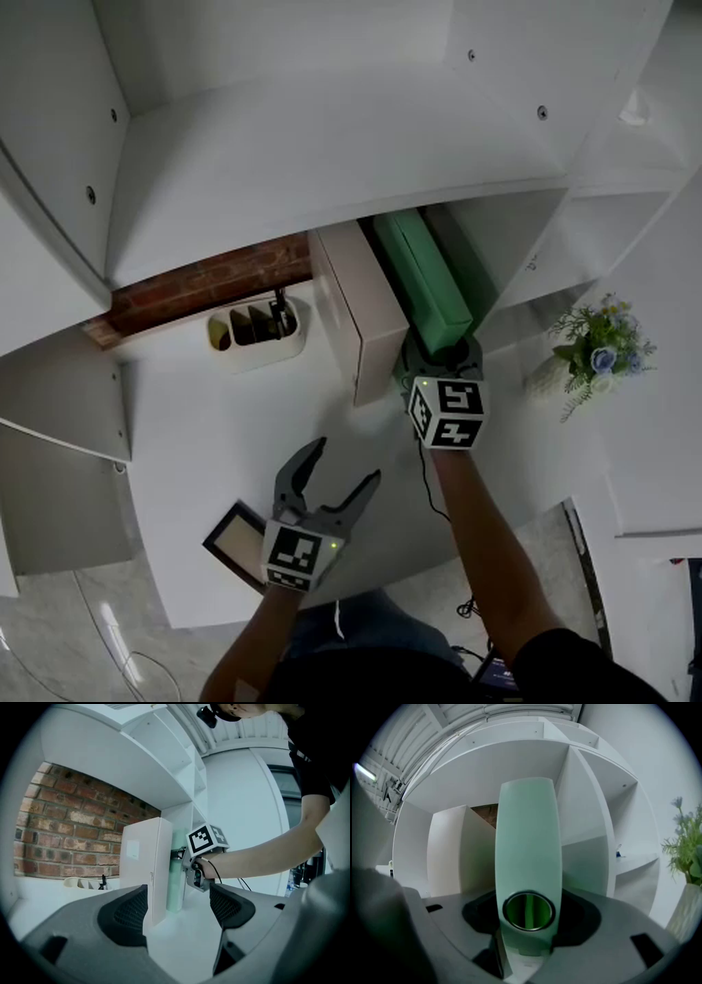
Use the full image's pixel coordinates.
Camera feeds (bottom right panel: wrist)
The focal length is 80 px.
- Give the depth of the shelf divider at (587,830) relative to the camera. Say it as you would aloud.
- eleven centimetres
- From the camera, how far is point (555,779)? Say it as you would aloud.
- twenty-one centimetres
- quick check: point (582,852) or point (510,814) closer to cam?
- point (510,814)
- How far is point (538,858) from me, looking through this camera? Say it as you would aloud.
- six centimetres
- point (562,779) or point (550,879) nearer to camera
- point (550,879)
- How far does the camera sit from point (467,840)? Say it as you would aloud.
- seven centimetres
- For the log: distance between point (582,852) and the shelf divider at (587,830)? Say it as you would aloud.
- four centimetres
